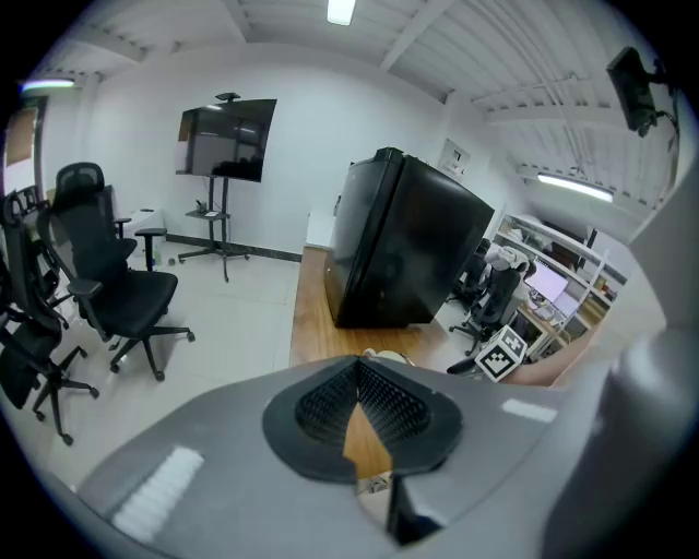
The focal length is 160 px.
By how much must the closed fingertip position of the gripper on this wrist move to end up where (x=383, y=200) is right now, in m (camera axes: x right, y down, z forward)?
(0.059, -0.214, 0.209)

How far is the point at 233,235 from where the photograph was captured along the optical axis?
184.0 centimetres

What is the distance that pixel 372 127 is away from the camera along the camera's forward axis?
145.1cm

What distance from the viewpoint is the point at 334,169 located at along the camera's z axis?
1.66 meters

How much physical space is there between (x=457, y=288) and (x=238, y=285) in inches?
120.43

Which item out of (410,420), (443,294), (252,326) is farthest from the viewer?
(252,326)

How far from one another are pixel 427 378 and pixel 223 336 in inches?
55.57

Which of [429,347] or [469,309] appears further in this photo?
[469,309]

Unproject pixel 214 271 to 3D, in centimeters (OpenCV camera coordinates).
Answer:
(-151.9, -7.1, 151.9)

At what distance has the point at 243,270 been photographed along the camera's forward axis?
171.0 cm

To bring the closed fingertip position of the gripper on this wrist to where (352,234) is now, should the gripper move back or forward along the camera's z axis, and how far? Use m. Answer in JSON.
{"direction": "forward", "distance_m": 0.313}

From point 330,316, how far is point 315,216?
4.198 ft

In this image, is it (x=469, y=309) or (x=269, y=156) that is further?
(x=469, y=309)

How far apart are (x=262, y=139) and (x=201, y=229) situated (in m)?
1.53

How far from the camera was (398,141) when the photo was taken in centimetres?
155.2

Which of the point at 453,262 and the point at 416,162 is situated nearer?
the point at 416,162

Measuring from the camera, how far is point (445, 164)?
1.67 meters

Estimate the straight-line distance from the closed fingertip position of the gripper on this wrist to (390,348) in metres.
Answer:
0.42

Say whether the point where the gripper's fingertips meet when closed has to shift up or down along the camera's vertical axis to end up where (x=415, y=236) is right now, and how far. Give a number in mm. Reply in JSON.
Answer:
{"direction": "up", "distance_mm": 153}

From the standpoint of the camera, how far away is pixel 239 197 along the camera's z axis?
1616 mm

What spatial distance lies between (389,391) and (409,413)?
16mm

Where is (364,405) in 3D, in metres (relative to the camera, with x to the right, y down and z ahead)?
(0.009, 0.089, 0.097)

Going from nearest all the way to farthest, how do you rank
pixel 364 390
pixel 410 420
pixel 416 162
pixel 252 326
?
pixel 410 420, pixel 364 390, pixel 416 162, pixel 252 326

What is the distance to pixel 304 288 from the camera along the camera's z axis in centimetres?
60.6

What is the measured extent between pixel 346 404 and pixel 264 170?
2.16 metres

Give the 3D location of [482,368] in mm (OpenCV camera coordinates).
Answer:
(257, 179, 249)

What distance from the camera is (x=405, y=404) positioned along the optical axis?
0.215ft
